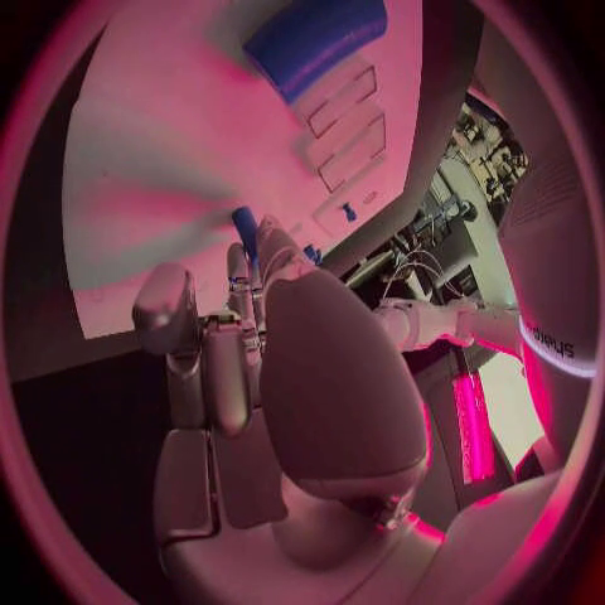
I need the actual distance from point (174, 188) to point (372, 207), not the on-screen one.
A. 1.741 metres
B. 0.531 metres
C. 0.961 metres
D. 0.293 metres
D.

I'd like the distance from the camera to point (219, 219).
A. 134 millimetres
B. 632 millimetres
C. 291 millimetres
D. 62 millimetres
A.

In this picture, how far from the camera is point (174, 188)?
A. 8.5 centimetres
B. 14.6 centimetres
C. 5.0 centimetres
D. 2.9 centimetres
A.

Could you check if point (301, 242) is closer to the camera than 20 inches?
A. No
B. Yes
B.

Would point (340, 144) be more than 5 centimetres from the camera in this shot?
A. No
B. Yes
B.

